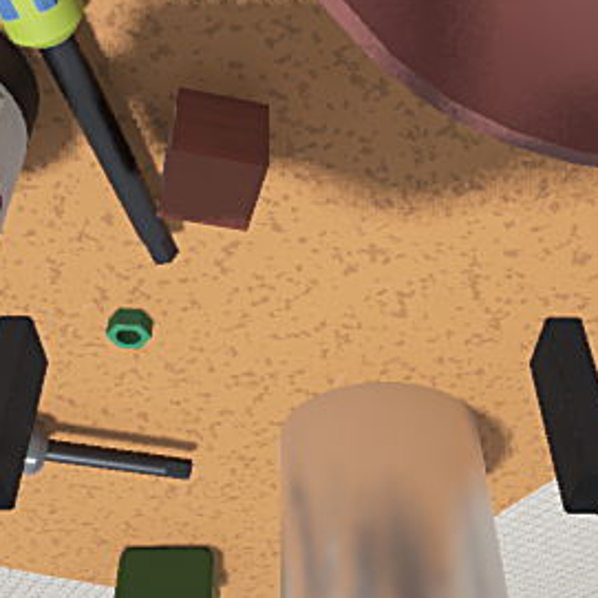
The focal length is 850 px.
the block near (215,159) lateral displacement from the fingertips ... Left: 0.6 in.
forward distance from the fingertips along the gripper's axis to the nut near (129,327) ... 3.0 in.
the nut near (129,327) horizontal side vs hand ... Left.
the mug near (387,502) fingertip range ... 6.1 in.
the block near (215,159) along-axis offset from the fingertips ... 2.4 in.
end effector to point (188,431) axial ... 3.2 in.
